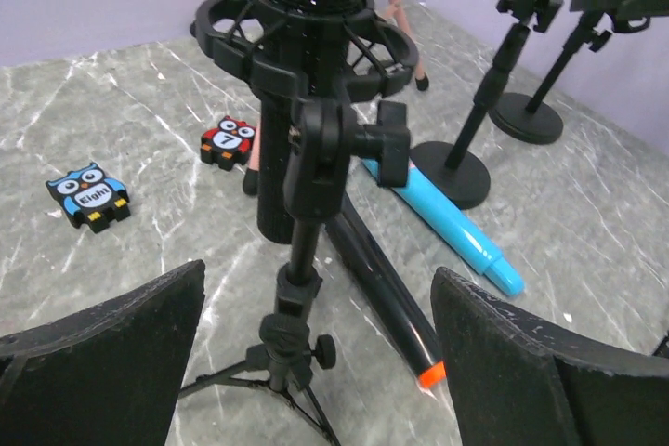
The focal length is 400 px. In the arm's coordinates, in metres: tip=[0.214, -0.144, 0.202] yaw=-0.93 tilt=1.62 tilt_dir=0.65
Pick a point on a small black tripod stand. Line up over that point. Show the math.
Small black tripod stand: at (299, 308)
Spot straight below the gripper: (303, 328)
Gap right in the picture: about -0.003 m
Gap up in the picture: about 0.004 m
Picture right, in the arm's axes = (cos(yaw), sin(yaw)) = (cos(-0.93), sin(-0.93)) = (0.598, -0.802)
Picture up, in the arm's axes = (-sin(yaw), cos(yaw)) = (0.802, 0.598)
Move = gap right * picture right + gap up * picture up = -0.003 * (0.598, -0.802) + 0.004 * (0.802, 0.598) = (0.001, 0.005) m
Goal = tip + move = (0.214, -0.144) + (0.001, 0.005) = (0.215, -0.139) m
Length of the move = sqrt(0.001^2 + 0.005^2) = 0.005 m
Already lined up (within 0.02 m)? 0.005 < 0.02, so yes
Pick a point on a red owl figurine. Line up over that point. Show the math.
Red owl figurine: at (236, 139)
Spot straight below the gripper: (303, 328)
Gap right in the picture: about -0.080 m
Gap up in the picture: about 0.287 m
Picture right, in the arm's axes = (cos(yaw), sin(yaw)) = (cos(-0.93), sin(-0.93)) = (0.598, -0.802)
Picture up, in the arm's axes = (-sin(yaw), cos(yaw)) = (0.802, 0.598)
Move = gap right * picture right + gap up * picture up = -0.080 * (0.598, -0.802) + 0.287 * (0.802, 0.598) = (0.182, 0.236) m
Goal = tip + move = (0.214, -0.144) + (0.182, 0.236) = (0.396, 0.092) m
Length of the move = sqrt(0.182^2 + 0.236^2) = 0.298 m
Already lined up (within 0.02 m)? 0.298 >= 0.02, so no
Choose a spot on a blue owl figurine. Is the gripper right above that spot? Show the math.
Blue owl figurine: at (89, 193)
Spot straight below the gripper: (303, 328)
Gap right in the picture: about -0.198 m
Gap up in the picture: about 0.180 m
Picture right, in the arm's axes = (cos(yaw), sin(yaw)) = (cos(-0.93), sin(-0.93)) = (0.598, -0.802)
Picture up, in the arm's axes = (-sin(yaw), cos(yaw)) = (0.802, 0.598)
Move = gap right * picture right + gap up * picture up = -0.198 * (0.598, -0.802) + 0.180 * (0.802, 0.598) = (0.026, 0.266) m
Goal = tip + move = (0.214, -0.144) + (0.026, 0.266) = (0.240, 0.122) m
Length of the move = sqrt(0.026^2 + 0.266^2) = 0.267 m
Lined up (within 0.02 m)? 0.267 >= 0.02, so no
